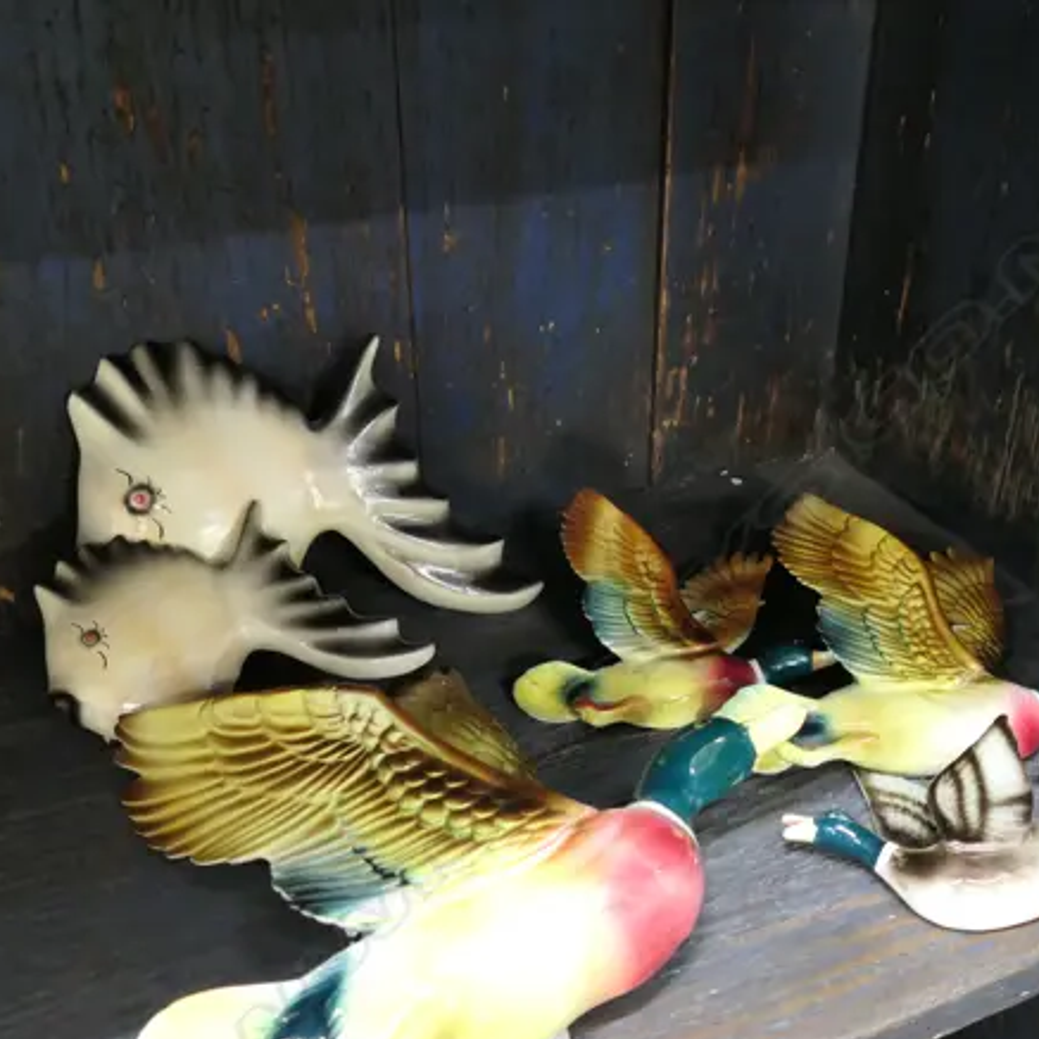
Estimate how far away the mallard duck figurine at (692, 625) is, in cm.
66.8
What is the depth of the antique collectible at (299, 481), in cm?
69.4
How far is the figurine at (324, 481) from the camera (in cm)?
69.4
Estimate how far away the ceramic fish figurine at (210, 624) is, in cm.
65.9
